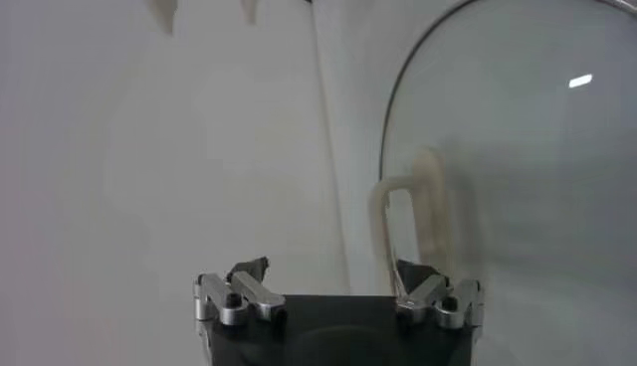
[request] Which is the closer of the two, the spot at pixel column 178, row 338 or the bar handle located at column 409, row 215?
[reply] the bar handle located at column 409, row 215
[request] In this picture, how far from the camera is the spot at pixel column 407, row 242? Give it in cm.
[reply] 33.0 cm
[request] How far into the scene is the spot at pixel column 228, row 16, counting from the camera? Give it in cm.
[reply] 53.6 cm
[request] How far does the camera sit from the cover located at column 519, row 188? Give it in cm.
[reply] 18.7 cm
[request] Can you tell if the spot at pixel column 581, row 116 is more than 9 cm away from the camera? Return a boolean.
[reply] true
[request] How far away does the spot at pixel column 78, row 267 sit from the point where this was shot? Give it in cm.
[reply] 49.9 cm
